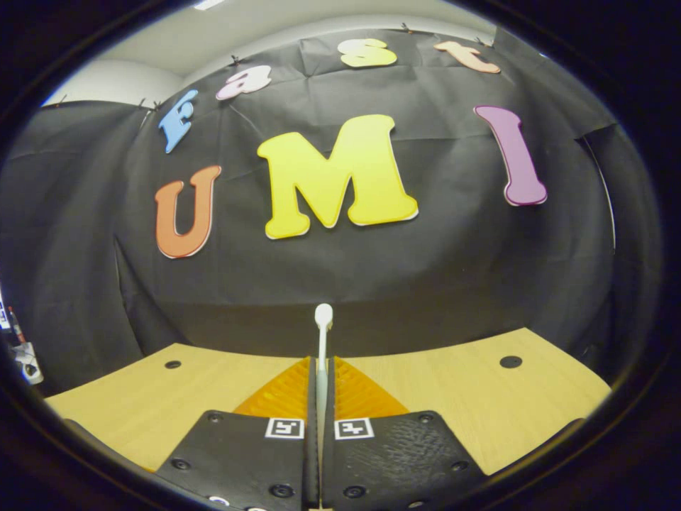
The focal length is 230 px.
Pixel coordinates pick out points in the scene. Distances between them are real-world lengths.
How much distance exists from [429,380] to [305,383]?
0.356 m

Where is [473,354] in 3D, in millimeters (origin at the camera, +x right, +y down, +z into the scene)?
(291, 226, 397)

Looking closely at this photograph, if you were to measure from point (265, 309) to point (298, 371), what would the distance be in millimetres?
415

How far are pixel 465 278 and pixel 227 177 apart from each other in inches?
24.54

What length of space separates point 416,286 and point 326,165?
1.122 ft

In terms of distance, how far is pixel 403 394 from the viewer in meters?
0.318

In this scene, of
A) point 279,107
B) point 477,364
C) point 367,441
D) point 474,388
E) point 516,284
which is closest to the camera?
point 367,441

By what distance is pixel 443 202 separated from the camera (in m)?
0.434

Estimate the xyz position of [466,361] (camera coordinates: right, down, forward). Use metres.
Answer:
(0.263, 0.231, 0.377)

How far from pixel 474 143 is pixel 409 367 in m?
0.570

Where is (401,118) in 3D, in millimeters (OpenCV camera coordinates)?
(148, -362, 445)

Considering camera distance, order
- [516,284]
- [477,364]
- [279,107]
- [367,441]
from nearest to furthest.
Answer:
[367,441], [477,364], [516,284], [279,107]

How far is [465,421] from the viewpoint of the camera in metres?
0.212

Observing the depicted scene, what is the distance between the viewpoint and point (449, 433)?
0.050 m

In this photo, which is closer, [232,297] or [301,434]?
[301,434]

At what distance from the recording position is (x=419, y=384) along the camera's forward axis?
1.113 feet

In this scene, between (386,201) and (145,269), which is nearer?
(386,201)

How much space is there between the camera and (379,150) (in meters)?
0.455

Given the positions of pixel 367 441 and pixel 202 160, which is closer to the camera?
pixel 367 441

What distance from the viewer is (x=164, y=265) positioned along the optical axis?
1.848 feet

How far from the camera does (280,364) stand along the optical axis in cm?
47.5

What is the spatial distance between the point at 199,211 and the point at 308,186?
313 mm

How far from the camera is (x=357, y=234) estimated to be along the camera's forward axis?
46.5 centimetres
